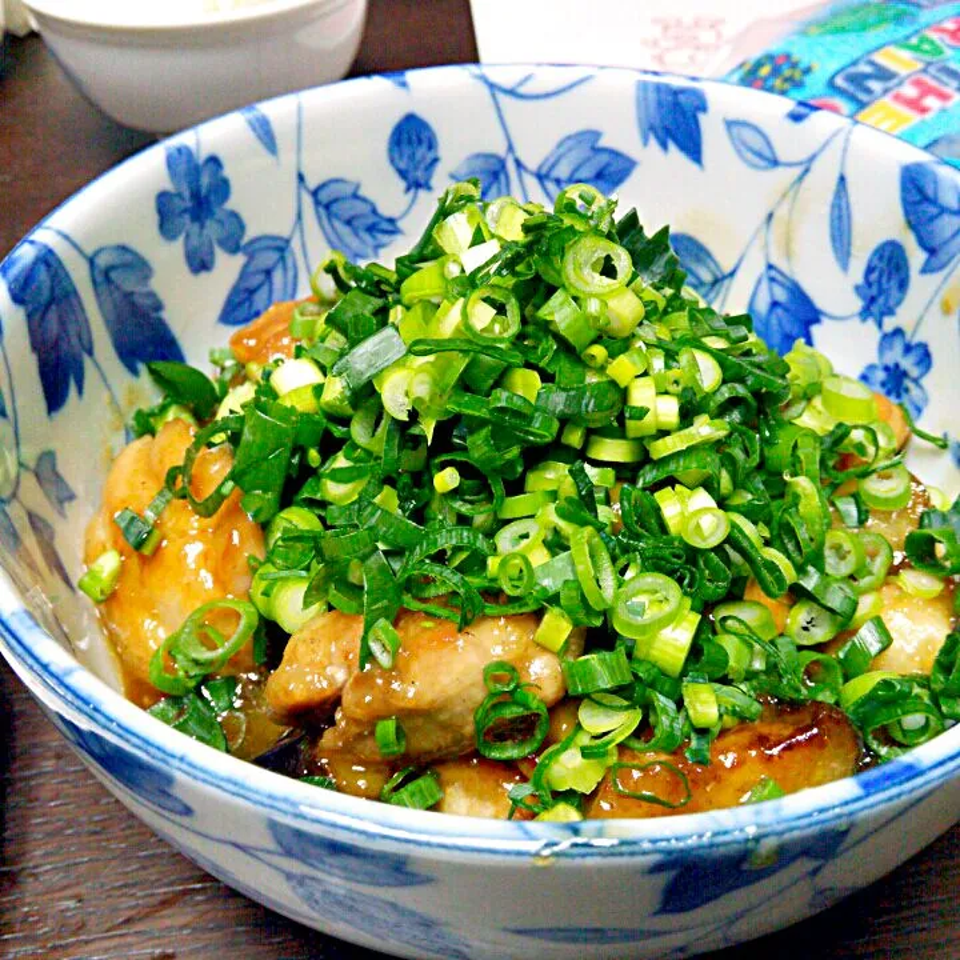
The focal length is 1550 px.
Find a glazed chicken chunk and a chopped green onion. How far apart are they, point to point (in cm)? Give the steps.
Glazed chicken chunk: pixel (411, 682), depth ≈ 22.5 cm
Chopped green onion: pixel (200, 647), depth ≈ 24.7 cm
Difference across the image ≈ 3.5 cm
Depth difference = 24.7 - 22.5 = 2.2 cm
Straight-line distance = √(difference across the image² + depth difference²) = √(3.5² + 2.2²) = 4.1 cm
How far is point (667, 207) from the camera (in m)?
0.330
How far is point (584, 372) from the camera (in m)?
0.247
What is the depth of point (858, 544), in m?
0.257
